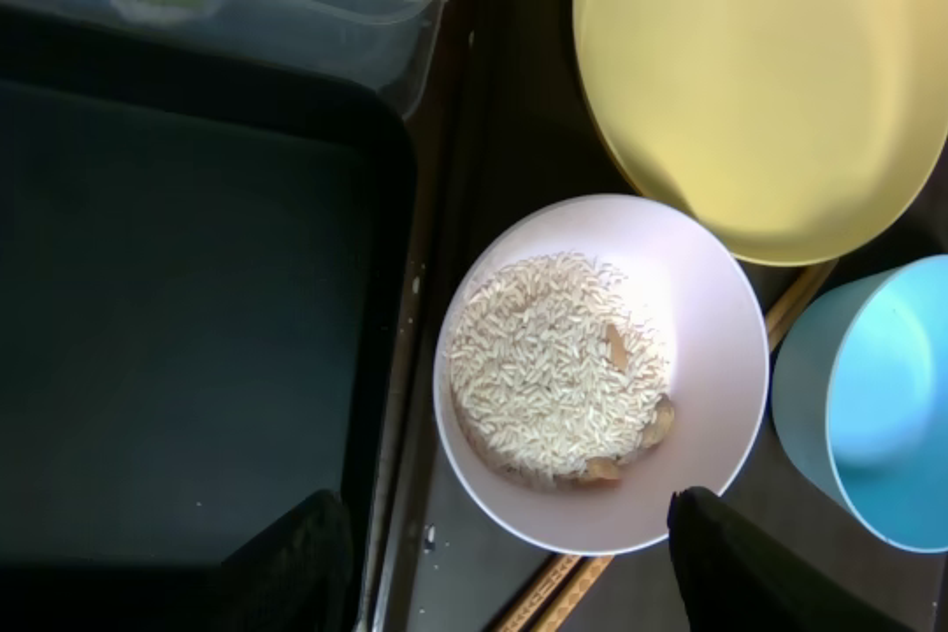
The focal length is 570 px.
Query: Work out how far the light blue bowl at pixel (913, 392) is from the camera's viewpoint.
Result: Estimated at 27.9 cm.
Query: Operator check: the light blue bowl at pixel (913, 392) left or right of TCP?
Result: Confirmed: right.
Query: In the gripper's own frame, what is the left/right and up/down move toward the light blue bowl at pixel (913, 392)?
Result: You'd move 20.1 cm right and 8.4 cm down.
